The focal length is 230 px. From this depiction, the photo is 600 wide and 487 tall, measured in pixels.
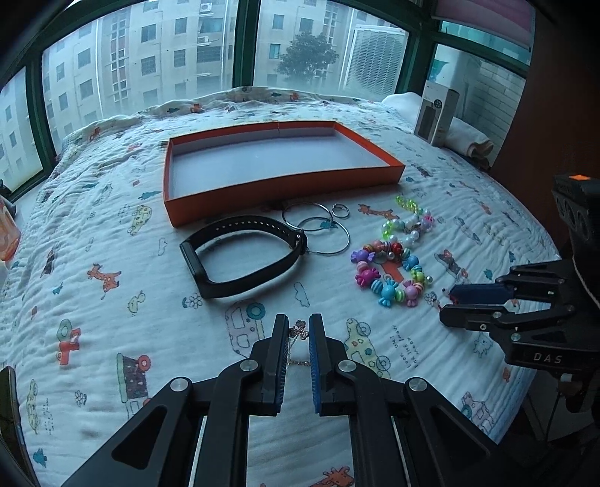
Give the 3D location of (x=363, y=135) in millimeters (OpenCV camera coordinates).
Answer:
(135, -270, 431)

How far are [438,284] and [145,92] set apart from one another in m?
0.717

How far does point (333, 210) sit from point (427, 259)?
109 mm

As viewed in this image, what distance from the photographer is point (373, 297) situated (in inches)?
6.65

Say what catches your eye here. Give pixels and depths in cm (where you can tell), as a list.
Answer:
- quilt (94,299)
- empty orange tray (285,187): 22.4 cm
- black wristband (244,258): 18.1 cm
- small charm (299,329): 14.4 cm
- white box (437,116): 42.4 cm

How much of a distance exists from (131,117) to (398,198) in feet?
2.011

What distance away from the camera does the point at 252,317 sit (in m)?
0.149

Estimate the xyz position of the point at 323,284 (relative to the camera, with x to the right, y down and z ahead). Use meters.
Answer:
(0.017, 0.018, 0.173)

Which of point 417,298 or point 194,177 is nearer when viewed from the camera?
point 417,298

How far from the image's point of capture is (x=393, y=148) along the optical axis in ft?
1.314

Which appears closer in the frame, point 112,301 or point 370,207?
point 112,301

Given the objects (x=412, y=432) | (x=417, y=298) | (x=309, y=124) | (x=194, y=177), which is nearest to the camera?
(x=412, y=432)

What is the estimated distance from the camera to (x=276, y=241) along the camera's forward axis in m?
0.198

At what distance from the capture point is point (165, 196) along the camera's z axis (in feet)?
0.602

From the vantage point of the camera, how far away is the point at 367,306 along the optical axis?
0.163 m

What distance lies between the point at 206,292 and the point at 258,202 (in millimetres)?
115

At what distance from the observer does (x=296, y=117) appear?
45.4 centimetres

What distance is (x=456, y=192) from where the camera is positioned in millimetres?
321
